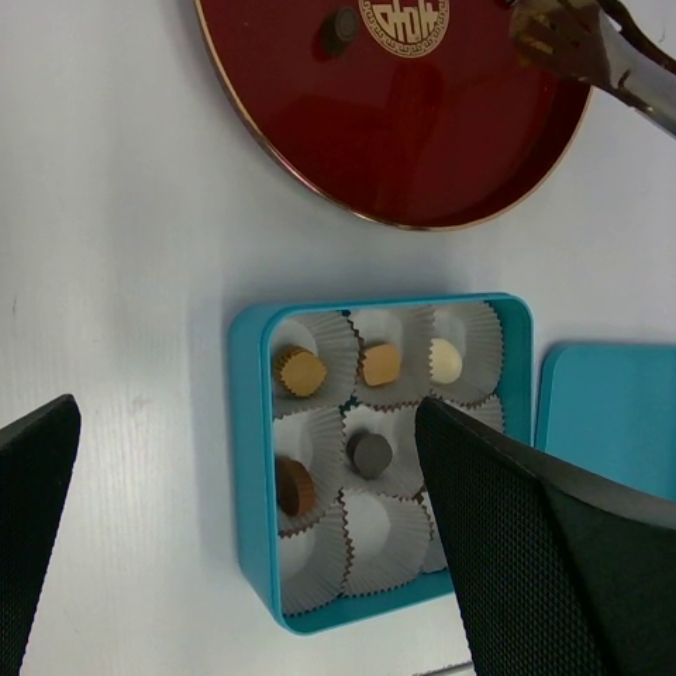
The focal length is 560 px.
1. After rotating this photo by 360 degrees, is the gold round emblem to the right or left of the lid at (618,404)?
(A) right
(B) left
(B) left
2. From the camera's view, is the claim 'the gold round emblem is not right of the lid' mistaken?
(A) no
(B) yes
(A) no
